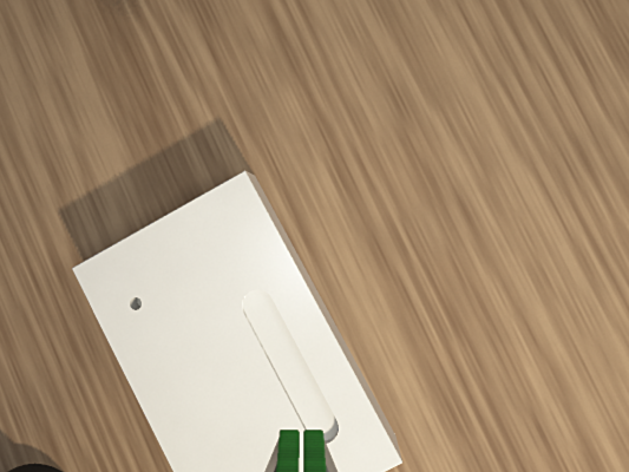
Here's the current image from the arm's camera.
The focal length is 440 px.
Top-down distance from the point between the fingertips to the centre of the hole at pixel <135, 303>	0.129 meters
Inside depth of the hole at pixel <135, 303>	0.012 meters
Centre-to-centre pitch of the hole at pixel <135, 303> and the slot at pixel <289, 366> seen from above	0.115 meters
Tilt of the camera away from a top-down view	4°
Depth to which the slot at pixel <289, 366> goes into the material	0.004 meters
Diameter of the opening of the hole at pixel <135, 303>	0.009 meters
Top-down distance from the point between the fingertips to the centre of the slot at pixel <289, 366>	0.029 meters
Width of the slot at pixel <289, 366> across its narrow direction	0.022 meters
